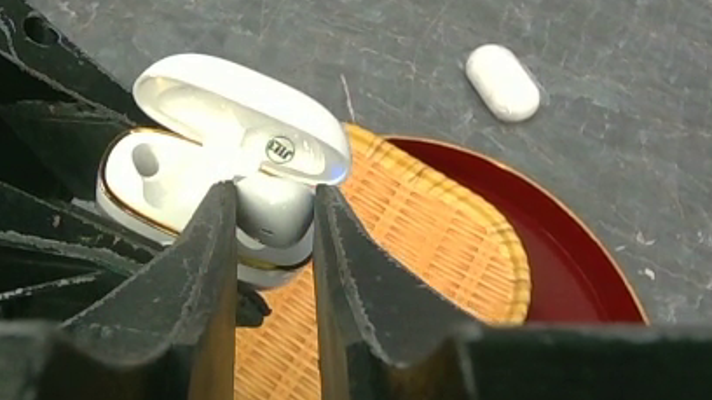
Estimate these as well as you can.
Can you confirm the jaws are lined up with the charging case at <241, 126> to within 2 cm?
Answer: yes
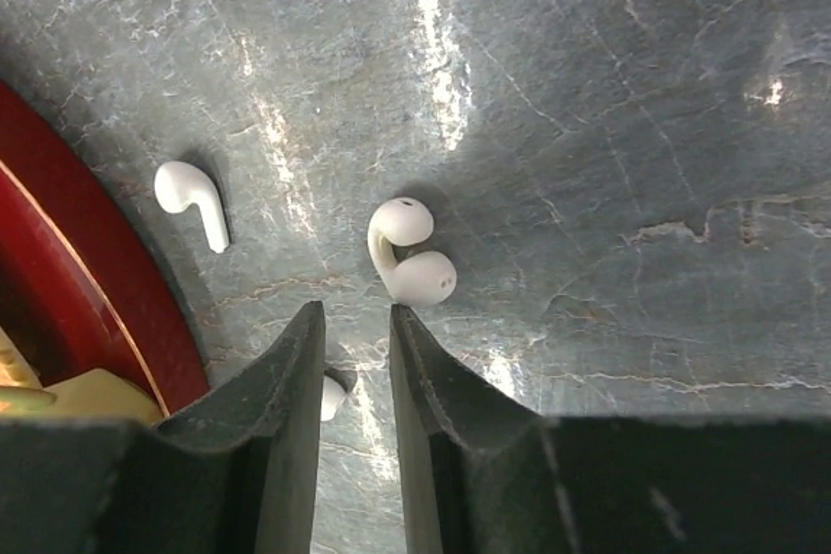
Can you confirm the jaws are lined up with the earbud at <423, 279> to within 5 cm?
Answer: yes
